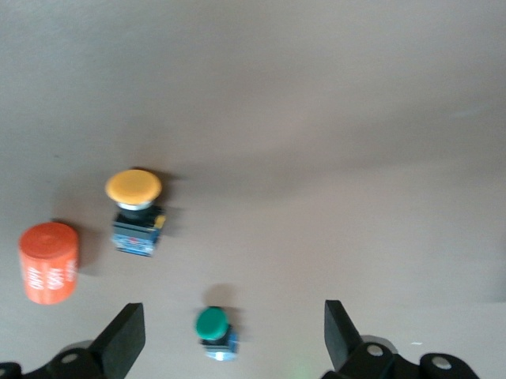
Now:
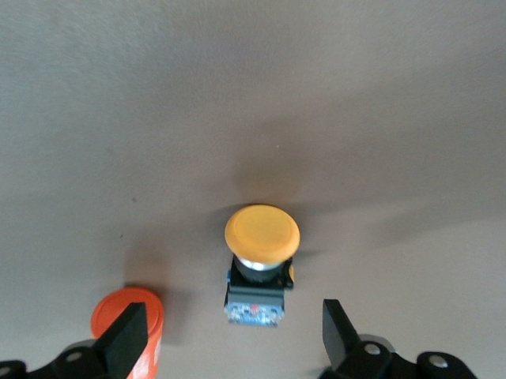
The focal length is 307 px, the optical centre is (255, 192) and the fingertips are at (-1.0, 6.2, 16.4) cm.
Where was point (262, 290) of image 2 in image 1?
[135, 226]
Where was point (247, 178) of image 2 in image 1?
[131, 150]
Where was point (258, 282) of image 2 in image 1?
[132, 220]
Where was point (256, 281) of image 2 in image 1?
[130, 219]
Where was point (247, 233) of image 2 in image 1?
[121, 184]
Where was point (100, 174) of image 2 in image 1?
[33, 135]
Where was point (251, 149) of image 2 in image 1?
[130, 131]
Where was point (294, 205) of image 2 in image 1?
[163, 173]
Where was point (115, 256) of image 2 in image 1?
[44, 196]
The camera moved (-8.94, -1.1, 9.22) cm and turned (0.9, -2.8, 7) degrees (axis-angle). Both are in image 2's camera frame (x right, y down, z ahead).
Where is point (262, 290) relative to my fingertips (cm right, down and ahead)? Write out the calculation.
In image 1: (135, 226)
Lens distortion: small
Corrected for the turn = (135, 226) rotated by (-0.9, 2.8, -7) degrees = (157, 244)
Shift in x = 157 − 262 = -105 px
Pixels from centre = 157 − 255 = -98 px
Depth = (focal length × move right − pixels from centre × move ahead) / shift = (307 × (-8.94) − (-98) × 9.22) / (-105) = (-2744.58 − (-903.56)) / (-105) = -1841.02 / (-105) = 17.5 cm
Right of the camera = (x − centre x) × depth / focal length = (262 − 255) × 17.5 / 307 = 0.4 cm
Down from the camera = (y − centre y) × depth / focal length = (290 − 192) × 17.5 / 307 = 5.6 cm
Offset = (right, down, depth) − fingertips = (0.4, 5.6, 17.5) − (-1.0, 6.2, 16.4) = (1.4, -0.6, 1.1) cm
Would the fingertips close on that exact spot? maybe
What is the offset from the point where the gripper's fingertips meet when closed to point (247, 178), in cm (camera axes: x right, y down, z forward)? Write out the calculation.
In image 1: (131, 150)
Lens distortion: small
Corrected for the turn = (131, 150) rotated by (-0.9, 2.8, -7) degrees = (144, 170)
Shift in x = 144 − 247 = -103 px
Pixels from centre = 144 − 255 = -111 px
Depth = (focal length × move right − pixels from centre × move ahead) / shift = (307 × (-8.94) − (-111) × 9.22) / (-103) = (-2744.58 − (-1023.42)) / (-103) = -1721.16 / (-103) = 16.7 cm
Right of the camera = (x − centre x) × depth / focal length = (247 − 255) × 16.7 / 307 = -0.4 cm
Down from the camera = (y − centre y) × depth / focal length = (178 − 192) × 16.7 / 307 = -0.8 cm
Offset = (right, down, depth) − fingertips = (-0.4, -0.8, 16.7) − (-1.0, 6.2, 16.4) = (0.6, -7.0, 0.3) cm
Would the fingertips close on that exact spot? no
